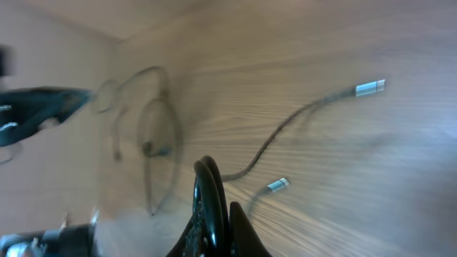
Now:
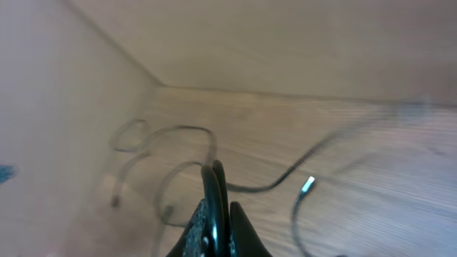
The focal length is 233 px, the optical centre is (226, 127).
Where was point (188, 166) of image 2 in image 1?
[151, 104]
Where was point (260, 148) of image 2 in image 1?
[194, 64]
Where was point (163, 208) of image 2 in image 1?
[144, 145]
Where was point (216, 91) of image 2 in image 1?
[156, 25]
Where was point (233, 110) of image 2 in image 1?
[170, 38]
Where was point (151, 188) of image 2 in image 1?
[134, 134]
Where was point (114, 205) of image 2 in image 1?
[117, 158]
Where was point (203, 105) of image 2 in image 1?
[150, 44]
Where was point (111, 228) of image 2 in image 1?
[119, 175]
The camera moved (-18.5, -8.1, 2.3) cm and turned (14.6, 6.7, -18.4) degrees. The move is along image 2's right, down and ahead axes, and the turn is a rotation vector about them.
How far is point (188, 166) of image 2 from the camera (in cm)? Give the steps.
Match in image 1: (151, 104)
Lens distortion: small
Corrected for the turn = (151, 104) rotated by (-14.6, -6.7, 18.4) degrees = (123, 135)
Shift in x = 123 - 188 = -65 px
Pixels from centre = 123 - 226 = -103 px
Depth = (focal length · move right - pixels from centre · move ahead) / shift = (233 · (-18.5) - (-103) · 2.3) / (-65) = (-4310.5 - (-236.9)) / (-65) = -4073.6 / (-65) = 62.7 cm
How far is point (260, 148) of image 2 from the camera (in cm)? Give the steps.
Match in image 1: (194, 64)
Lens distortion: small
Corrected for the turn = (194, 64) rotated by (-14.6, -6.7, 18.4) degrees = (180, 112)
Shift in x = 180 - 260 = -80 px
Pixels from centre = 180 - 226 = -46 px
Depth = (focal length · move right - pixels from centre · move ahead) / shift = (233 · (-18.5) - (-46) · 2.3) / (-80) = (-4310.5 - (-105.8)) / (-80) = -4204.7 / (-80) = 52.6 cm
